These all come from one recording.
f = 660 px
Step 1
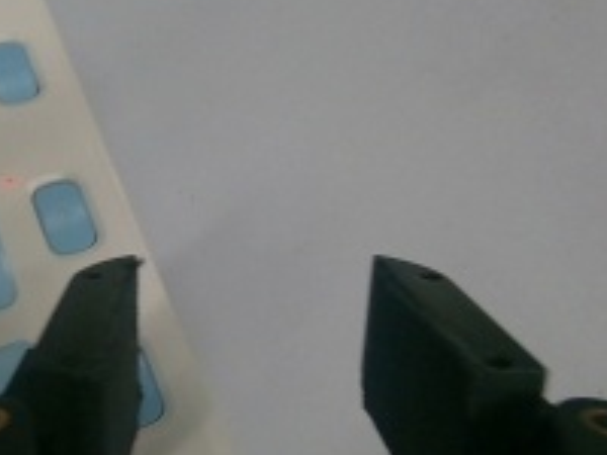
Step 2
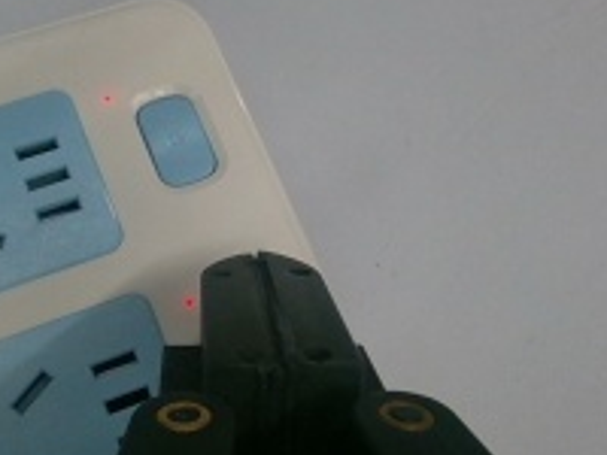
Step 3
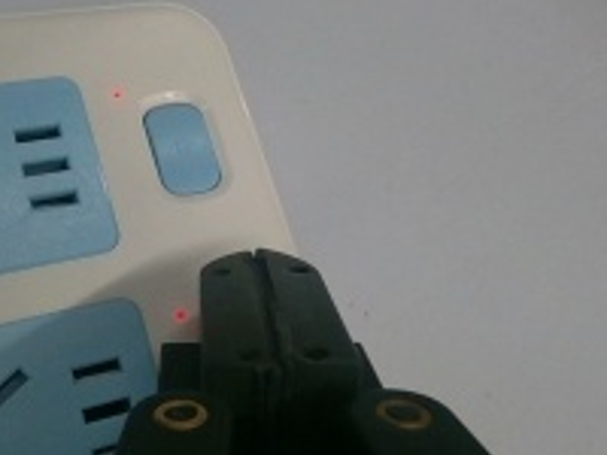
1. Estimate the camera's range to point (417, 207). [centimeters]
17.2 cm
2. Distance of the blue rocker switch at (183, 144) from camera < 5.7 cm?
no
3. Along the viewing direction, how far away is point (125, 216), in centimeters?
10.9 cm
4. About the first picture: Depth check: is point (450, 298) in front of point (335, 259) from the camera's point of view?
yes
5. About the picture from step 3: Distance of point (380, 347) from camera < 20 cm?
yes
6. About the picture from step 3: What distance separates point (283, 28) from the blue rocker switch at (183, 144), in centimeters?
6.8 cm
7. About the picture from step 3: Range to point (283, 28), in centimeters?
17.4 cm
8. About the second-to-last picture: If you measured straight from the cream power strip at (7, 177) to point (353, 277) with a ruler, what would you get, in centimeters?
7.9 cm
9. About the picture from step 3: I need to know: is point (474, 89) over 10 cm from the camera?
yes
